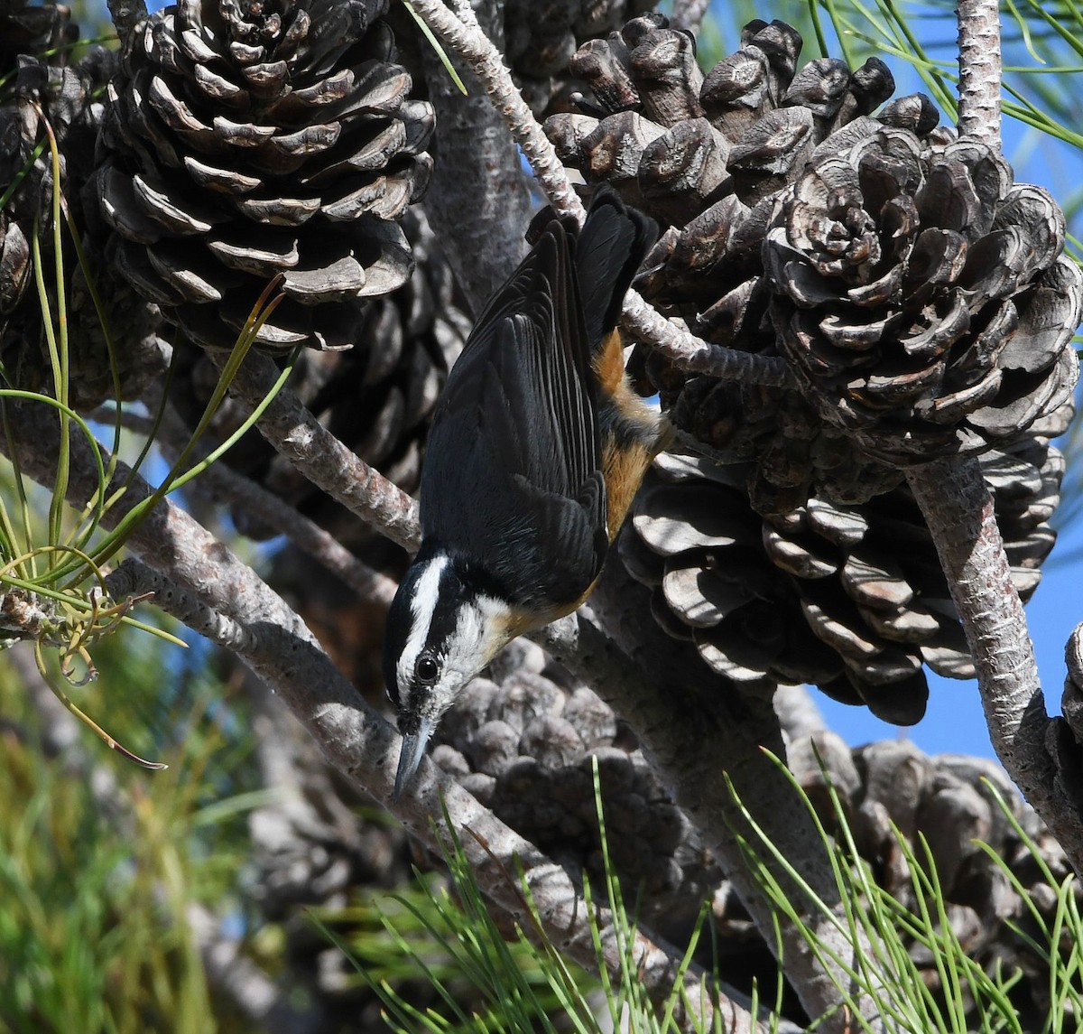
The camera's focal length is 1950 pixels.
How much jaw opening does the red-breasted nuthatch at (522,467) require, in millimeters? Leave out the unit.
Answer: 36
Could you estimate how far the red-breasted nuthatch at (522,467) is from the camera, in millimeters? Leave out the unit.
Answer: 342
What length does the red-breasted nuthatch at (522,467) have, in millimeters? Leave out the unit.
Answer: 110
